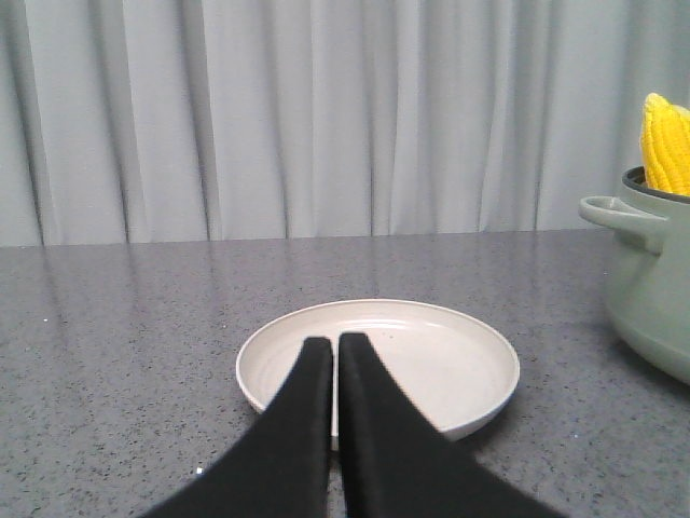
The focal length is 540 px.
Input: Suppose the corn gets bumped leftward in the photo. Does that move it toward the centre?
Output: yes
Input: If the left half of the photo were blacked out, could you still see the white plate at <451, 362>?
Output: yes
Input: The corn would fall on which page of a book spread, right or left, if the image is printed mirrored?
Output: left
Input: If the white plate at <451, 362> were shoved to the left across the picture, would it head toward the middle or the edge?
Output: the middle
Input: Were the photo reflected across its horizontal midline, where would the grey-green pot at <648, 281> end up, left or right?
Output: right
